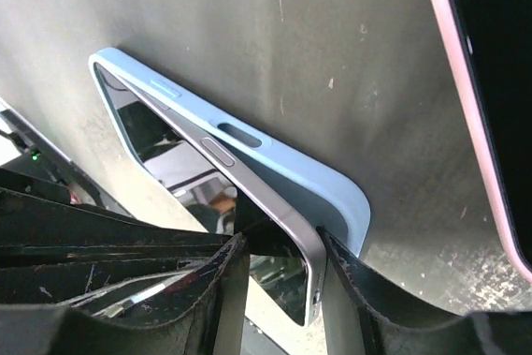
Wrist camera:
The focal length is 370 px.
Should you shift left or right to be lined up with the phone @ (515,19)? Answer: right
